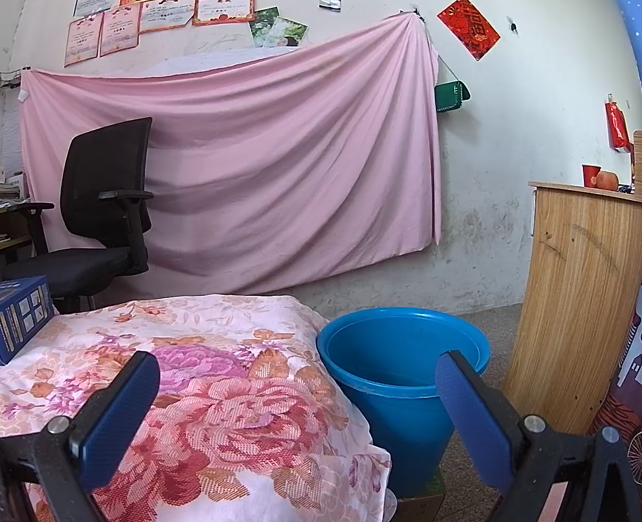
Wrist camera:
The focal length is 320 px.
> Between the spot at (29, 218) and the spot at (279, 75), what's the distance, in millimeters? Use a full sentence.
The Euclidean distance from the spot at (29, 218) to the spot at (279, 75) measures 1128 millimeters.
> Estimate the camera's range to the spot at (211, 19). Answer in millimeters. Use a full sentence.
In camera coordinates, the spot at (211, 19) has a depth of 1036 millimeters.
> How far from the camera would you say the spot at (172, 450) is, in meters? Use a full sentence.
The spot at (172, 450) is at a depth of 0.171 meters.
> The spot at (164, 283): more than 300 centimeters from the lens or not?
nope
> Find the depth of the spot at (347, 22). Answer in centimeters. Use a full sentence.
Looking through the camera, the spot at (347, 22) is about 115.2 centimeters away.
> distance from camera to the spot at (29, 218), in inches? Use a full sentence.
Relative to the camera, the spot at (29, 218) sits at a depth of 32.4 inches.
